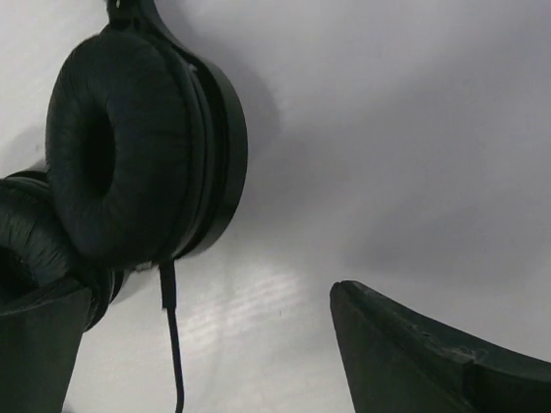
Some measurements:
in the photo, does the ear cup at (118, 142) have to go down or up to get to the small black headphones? Down
Relative to the gripper, is the ear cup on the right or the left in this photo? Left
Do the jaws appear to the left of the small black headphones? Return a boolean. False
